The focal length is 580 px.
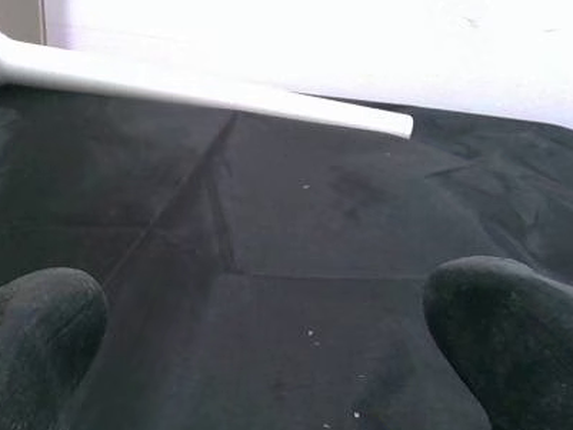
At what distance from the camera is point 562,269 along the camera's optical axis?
30.3 cm

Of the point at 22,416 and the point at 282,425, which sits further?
the point at 282,425

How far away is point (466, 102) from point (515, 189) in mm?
204

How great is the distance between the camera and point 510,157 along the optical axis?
0.467 metres

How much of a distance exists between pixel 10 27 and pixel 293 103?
0.933ft

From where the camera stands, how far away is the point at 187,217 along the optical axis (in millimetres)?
295

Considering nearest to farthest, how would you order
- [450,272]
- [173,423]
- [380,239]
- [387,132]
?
[450,272], [173,423], [380,239], [387,132]

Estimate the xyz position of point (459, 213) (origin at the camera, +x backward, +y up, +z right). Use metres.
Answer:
(-0.347, 0.001, 0.099)

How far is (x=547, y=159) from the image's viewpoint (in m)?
0.475

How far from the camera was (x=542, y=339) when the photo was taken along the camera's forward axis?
3.02 inches

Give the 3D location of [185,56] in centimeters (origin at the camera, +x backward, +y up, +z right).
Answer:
(-59.1, 16.4, -10.6)

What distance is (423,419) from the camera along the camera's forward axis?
194mm

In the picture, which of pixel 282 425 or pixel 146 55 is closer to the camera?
pixel 282 425

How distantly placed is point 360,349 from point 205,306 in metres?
0.062

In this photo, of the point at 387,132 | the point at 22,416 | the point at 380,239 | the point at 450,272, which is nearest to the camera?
the point at 22,416

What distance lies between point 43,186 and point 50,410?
258 mm

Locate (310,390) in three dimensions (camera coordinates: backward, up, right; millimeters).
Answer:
(-196, -59, 8)

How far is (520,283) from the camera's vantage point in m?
0.085

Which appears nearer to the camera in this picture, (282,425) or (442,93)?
(282,425)

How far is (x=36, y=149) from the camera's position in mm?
354

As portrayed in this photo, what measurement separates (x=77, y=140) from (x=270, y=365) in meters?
0.242

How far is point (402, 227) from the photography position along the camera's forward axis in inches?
12.54

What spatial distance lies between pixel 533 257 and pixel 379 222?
7.8cm
